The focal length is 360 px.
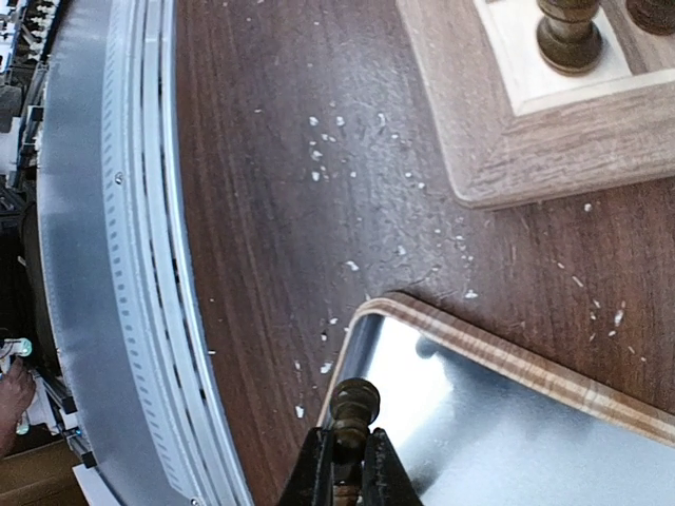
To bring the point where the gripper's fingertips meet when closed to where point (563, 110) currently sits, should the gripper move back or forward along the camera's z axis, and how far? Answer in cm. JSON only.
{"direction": "back", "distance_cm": 2.2}

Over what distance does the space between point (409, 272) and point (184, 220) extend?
0.468 ft

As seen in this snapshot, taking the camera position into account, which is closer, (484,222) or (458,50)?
(458,50)

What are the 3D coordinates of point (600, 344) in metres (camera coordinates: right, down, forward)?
(0.080, 0.029, 0.089)

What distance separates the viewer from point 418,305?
0.117 meters

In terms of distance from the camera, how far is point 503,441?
0.106 m

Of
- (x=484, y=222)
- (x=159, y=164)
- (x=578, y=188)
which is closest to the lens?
(x=578, y=188)

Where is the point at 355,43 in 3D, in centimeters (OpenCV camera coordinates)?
(0.5, -8.3, 12.7)

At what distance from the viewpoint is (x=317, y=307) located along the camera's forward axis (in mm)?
148

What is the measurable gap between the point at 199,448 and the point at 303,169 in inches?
8.51

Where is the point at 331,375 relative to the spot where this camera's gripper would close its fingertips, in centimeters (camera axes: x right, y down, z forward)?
(-0.6, -0.1, 5.5)

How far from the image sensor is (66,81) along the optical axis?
0.372 m

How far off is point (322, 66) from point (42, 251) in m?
0.645

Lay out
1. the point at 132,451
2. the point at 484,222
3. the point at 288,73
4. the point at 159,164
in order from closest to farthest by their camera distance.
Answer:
the point at 484,222 → the point at 288,73 → the point at 159,164 → the point at 132,451

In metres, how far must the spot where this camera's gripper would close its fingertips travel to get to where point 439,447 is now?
0.051

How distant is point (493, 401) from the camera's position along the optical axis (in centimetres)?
10.8

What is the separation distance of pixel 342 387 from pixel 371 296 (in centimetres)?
4.0

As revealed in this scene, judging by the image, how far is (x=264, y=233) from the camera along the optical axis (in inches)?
6.38

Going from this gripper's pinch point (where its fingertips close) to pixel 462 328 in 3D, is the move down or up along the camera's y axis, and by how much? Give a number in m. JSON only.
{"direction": "up", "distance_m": 0.030}

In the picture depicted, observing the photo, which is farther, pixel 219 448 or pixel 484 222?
pixel 219 448

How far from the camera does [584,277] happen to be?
0.091 m

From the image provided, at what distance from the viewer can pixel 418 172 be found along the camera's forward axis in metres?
0.119

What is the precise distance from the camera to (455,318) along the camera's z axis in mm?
112

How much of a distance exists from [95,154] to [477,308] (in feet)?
1.143

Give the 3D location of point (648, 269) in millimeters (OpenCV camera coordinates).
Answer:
(91, 6, 80)

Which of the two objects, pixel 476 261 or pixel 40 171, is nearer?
pixel 476 261

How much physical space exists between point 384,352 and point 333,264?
0.040m
